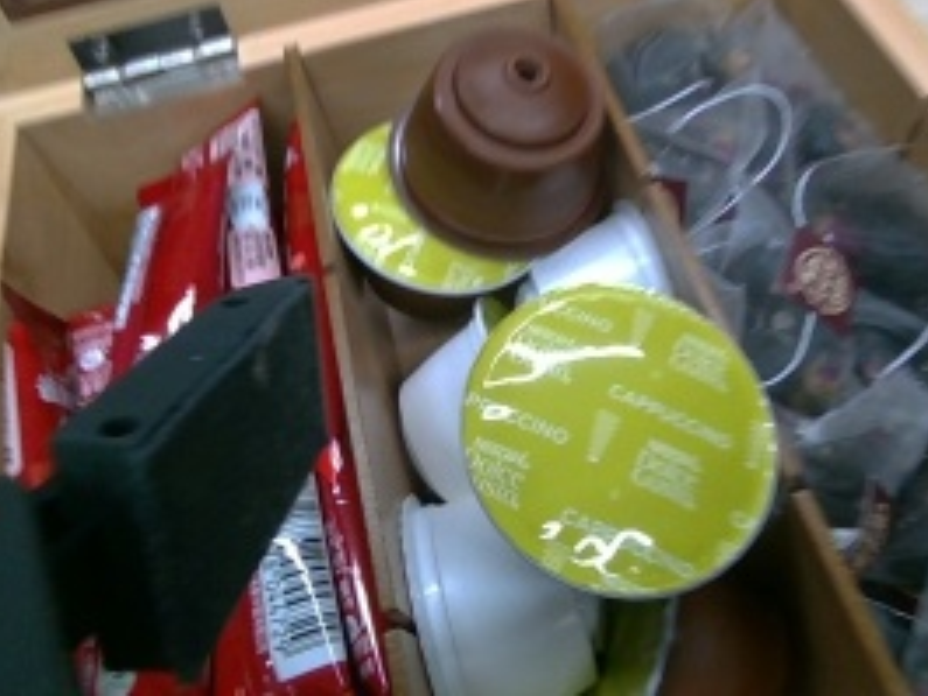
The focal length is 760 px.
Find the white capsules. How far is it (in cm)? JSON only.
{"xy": [481, 606], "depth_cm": 13.6}
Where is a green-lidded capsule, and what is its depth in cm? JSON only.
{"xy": [621, 438], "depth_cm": 12.3}
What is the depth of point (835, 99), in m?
0.19
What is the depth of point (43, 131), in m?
0.19
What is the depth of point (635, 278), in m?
0.17
